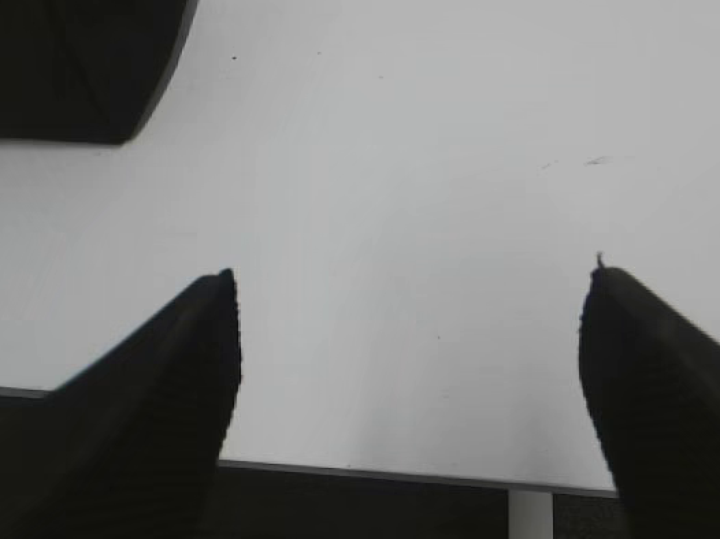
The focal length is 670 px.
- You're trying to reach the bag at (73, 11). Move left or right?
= left
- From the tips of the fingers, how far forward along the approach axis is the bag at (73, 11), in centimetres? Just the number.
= 25.0
